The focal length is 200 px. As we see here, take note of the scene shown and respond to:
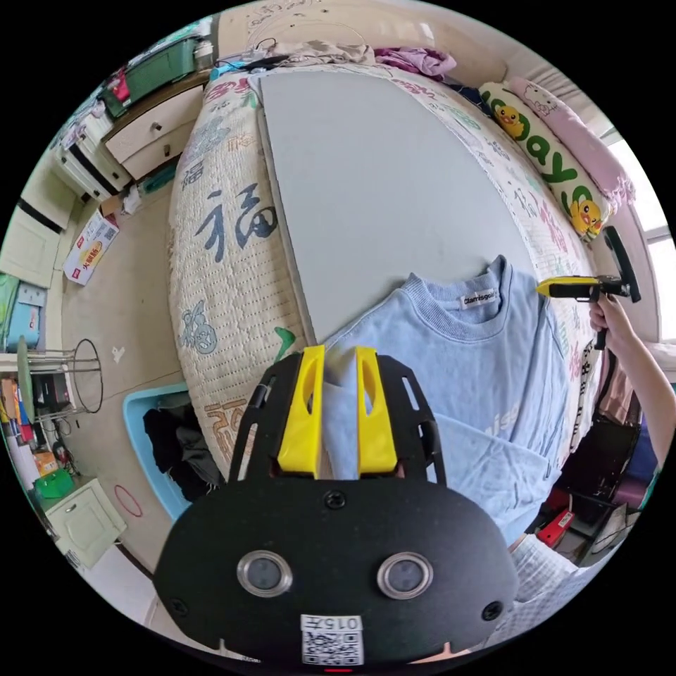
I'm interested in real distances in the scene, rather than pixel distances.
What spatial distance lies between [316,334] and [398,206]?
23.1 cm

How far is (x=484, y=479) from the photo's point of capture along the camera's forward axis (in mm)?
248

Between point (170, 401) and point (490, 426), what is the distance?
2.420ft

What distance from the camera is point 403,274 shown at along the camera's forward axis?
243 millimetres

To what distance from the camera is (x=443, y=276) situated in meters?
0.254

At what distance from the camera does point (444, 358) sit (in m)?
0.247

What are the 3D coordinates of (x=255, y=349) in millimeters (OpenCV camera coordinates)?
(-106, 6, 234)

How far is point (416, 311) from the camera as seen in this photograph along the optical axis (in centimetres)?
23.7

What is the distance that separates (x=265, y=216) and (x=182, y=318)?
192 mm

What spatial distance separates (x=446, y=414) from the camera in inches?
9.61

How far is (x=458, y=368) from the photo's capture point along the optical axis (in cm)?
25.0

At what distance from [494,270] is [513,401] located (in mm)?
240

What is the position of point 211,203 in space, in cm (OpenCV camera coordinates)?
(-20.6, -22.6, 22.8)

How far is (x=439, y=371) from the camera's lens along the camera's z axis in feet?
0.803

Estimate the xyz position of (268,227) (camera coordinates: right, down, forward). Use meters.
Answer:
(-0.101, -0.166, 0.240)

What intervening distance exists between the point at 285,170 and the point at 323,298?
0.220 metres

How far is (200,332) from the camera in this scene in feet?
0.763

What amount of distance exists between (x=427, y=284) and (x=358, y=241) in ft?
0.348
